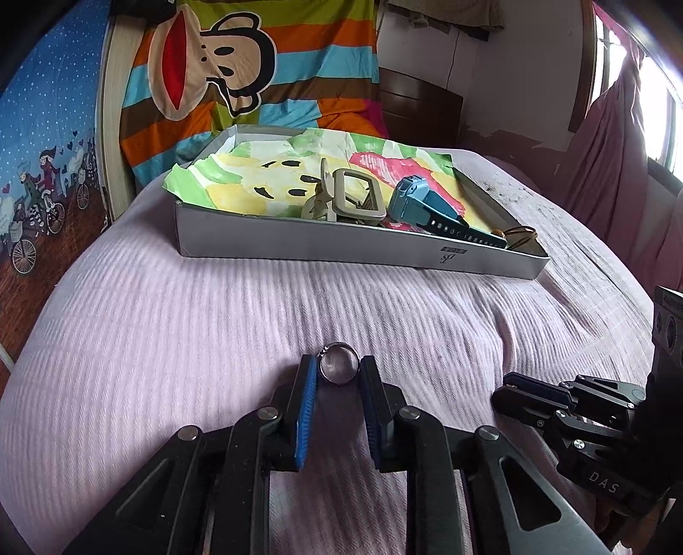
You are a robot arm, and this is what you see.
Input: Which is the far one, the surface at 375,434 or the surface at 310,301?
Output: The surface at 310,301.
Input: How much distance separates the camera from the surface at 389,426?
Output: ~72 mm.
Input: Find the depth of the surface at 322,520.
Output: ~62 mm.
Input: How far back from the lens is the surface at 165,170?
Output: ~860 mm.
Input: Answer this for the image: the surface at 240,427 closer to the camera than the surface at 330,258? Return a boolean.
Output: True
